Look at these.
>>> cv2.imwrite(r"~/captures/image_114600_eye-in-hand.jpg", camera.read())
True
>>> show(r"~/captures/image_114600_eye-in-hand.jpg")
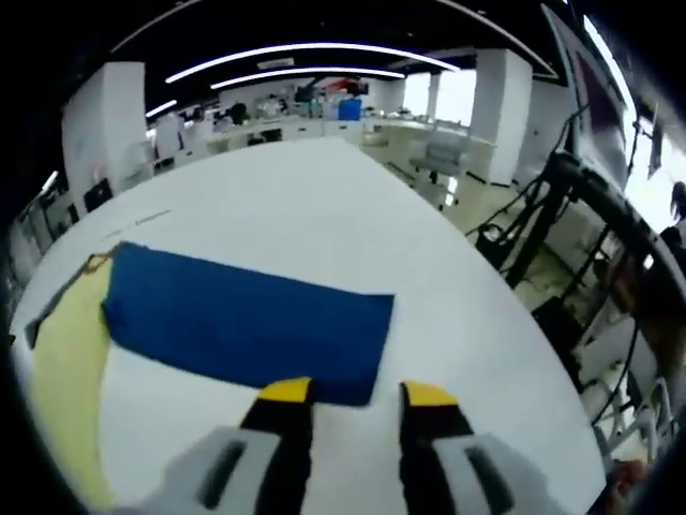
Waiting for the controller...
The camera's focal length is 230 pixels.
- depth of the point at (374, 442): 0.09 m
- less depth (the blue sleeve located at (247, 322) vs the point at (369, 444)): the point at (369, 444)
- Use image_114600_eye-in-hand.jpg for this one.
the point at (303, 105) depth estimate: 4.16 m
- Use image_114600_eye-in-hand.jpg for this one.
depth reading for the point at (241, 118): 3.79 m
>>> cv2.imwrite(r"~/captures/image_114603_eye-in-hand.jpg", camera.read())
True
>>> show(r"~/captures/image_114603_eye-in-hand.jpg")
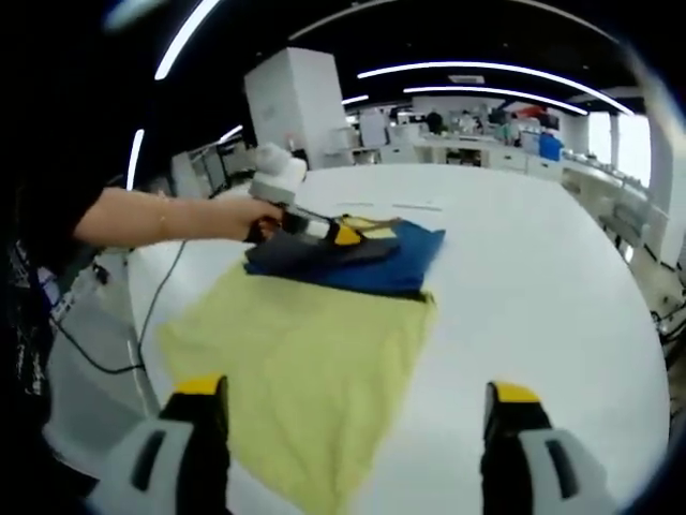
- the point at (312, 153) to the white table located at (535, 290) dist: 2.95 m
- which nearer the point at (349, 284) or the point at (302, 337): the point at (302, 337)
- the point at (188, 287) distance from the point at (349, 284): 0.35 m
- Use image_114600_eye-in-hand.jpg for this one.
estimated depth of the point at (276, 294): 0.17 m
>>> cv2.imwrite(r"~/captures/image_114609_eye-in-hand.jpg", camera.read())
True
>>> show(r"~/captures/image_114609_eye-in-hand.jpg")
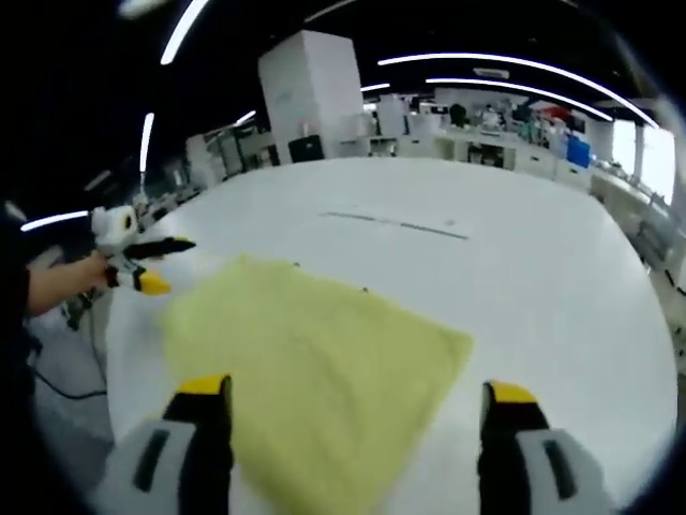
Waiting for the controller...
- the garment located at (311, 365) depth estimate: 0.19 m
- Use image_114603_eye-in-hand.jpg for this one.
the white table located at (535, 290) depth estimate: 0.21 m
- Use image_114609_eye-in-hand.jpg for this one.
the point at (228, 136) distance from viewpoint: 4.71 m
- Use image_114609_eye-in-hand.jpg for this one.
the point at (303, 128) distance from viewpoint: 2.29 m
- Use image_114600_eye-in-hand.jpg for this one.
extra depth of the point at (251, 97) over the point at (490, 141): 1.15 m
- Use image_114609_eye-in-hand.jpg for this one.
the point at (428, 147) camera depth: 1.87 m
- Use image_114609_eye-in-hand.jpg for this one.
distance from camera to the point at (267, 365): 0.19 m
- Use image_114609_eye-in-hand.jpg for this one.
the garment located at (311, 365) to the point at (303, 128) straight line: 2.89 m
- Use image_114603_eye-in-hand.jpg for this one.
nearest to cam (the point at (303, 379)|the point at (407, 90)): the point at (303, 379)
